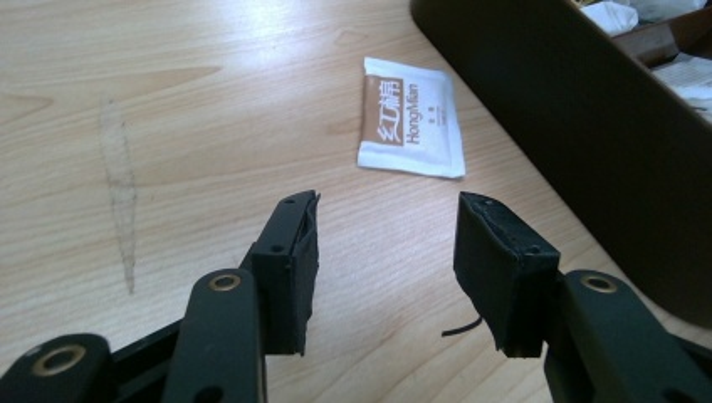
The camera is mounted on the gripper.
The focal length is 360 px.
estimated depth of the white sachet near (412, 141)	17.1cm
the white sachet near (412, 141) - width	4.7cm
